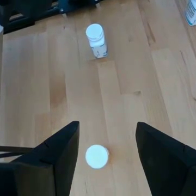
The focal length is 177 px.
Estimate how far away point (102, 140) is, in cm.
41.4
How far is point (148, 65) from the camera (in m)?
0.44
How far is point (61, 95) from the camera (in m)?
0.47
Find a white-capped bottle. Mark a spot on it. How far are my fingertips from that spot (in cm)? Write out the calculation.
Where the fingertips would meet: pixel (108, 130), depth: about 11.0 cm
White-capped bottle: pixel (97, 155), depth: about 34.3 cm
Ahead = object depth - fingertip depth = 34.3 - 11.0 = 23.3 cm
Right of the fingertips: about 0.0 cm
Down from the fingertips: about 9.1 cm
Distance = sqrt(ahead^2 + right^2 + down^2) = sqrt(23.3^2 + 0.0^2 + 9.1^2) = 25.0 cm
